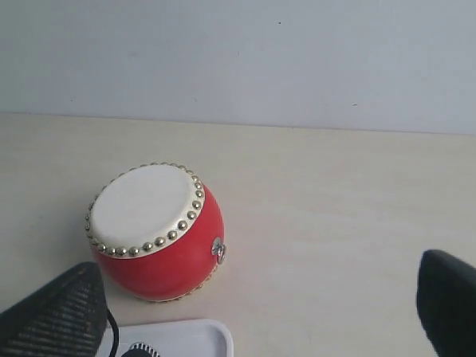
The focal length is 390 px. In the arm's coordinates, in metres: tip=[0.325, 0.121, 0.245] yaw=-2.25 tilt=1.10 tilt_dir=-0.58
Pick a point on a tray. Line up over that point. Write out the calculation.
Tray: at (195, 348)
Going straight down, the gripper lands: below the image
Gap right in the image ~ -0.106 m
Gap up in the image ~ 0.077 m
Image right, in the arm's axes = (cos(yaw), sin(yaw)) = (cos(-2.25), sin(-2.25)) = (-0.628, -0.778)
Image up, in the arm's axes = (-sin(yaw), cos(yaw)) = (0.778, -0.628)
Move = gap right * image right + gap up * image up = -0.106 * (-0.628, -0.778) + 0.077 * (0.778, -0.628) = (0.126, 0.034) m
Goal = tip + move = (0.325, 0.121) + (0.126, 0.034) = (0.451, 0.155) m
Length of the move = sqrt(0.126**2 + 0.034**2) = 0.131 m
Lined up to begin with (within 0.02 m)? 0.131 >= 0.02, so no
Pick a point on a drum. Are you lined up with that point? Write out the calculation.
Drum: at (155, 222)
Going straight down, the gripper lands: below the image
Gap right in the image ~ -0.128 m
Gap up in the image ~ 0.162 m
Image right, in the arm's axes = (cos(yaw), sin(yaw)) = (cos(-2.25), sin(-2.25)) = (-0.628, -0.778)
Image up, in the arm's axes = (-sin(yaw), cos(yaw)) = (0.778, -0.628)
Move = gap right * image right + gap up * image up = -0.128 * (-0.628, -0.778) + 0.162 * (0.778, -0.628) = (0.206, -0.002) m
Goal = tip + move = (0.325, 0.121) + (0.206, -0.002) = (0.531, 0.119) m
Length of the move = sqrt(0.206**2 + (-0.002)**2) = 0.206 m
Lined up (within 0.02 m)? 0.206 >= 0.02, so no
